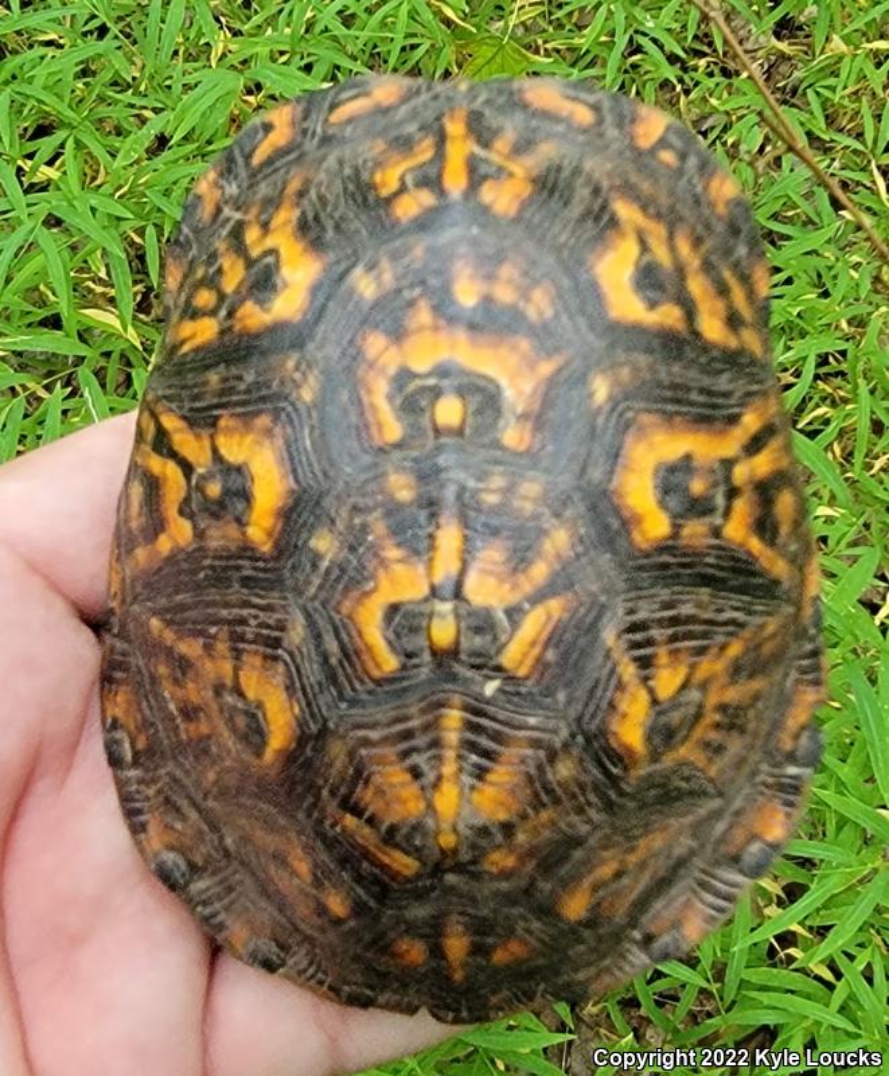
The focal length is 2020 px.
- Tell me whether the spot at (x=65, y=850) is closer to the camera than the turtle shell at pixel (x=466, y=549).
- no
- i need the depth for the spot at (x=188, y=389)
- 29.7 cm
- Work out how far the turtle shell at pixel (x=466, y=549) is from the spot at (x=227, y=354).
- 5.0 cm
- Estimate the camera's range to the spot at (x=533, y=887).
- 28.8 cm
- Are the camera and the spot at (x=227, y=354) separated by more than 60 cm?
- no
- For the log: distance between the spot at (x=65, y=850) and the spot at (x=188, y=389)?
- 8.8 cm
